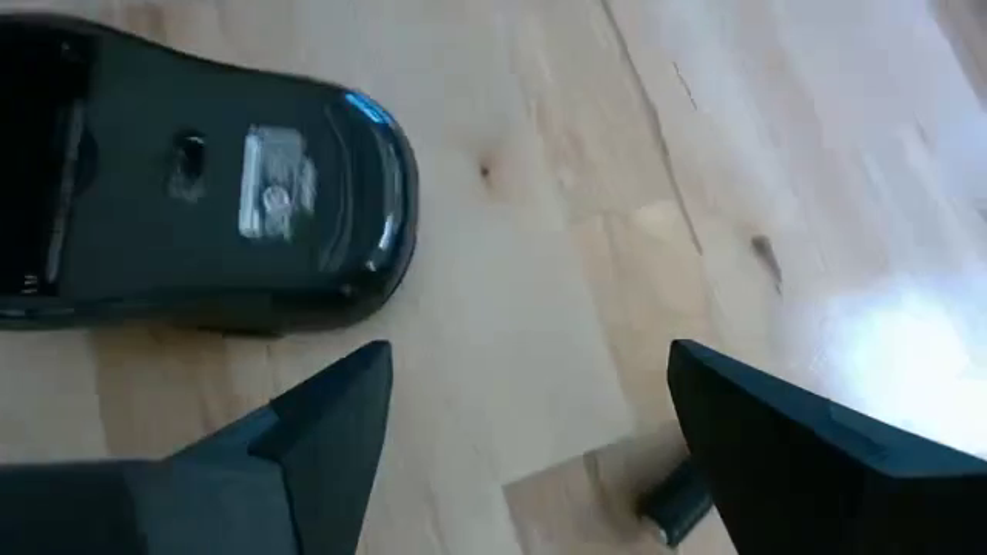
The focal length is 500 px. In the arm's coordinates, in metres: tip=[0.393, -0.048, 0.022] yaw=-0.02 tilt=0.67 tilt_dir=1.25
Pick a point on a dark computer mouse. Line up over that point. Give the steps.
Dark computer mouse: at (210, 179)
Where the gripper would land: (504, 377)
Offset right in the image ≈ -0.072 m
Offset up in the image ≈ 0.037 m
Image right, in the arm's axes = (cos(yaw), sin(yaw)) = (cos(-0.02), sin(-0.02)) = (1.000, -0.020)
Image up, in the arm's axes = (-sin(yaw), cos(yaw)) = (0.020, 1.000)
Move = offset right × image right + offset up × image up = -0.072 × (1.000, -0.020) + 0.037 × (0.020, 1.000) = (-0.071, 0.038) m
New position = tip + move = (0.393, -0.048) + (-0.071, 0.038) = (0.322, -0.010) m
Length of the move = √((-0.071)² + 0.038²) = 0.081 m
Lined up to begin with (within 0.02 m)? 0.081 ≥ 0.02, so no
